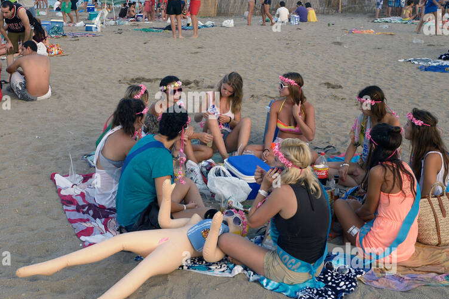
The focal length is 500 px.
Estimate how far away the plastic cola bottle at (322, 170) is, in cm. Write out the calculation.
Edges: (317, 158), (325, 185)
Real span ~ 25.3 cm
Apparent span = sqrt((325 - 317)**2 + (185 - 158)**2) = 28 px
Distance = focal length * real span / apparent span = 500 * 25.3 / 28 = 451.8 cm
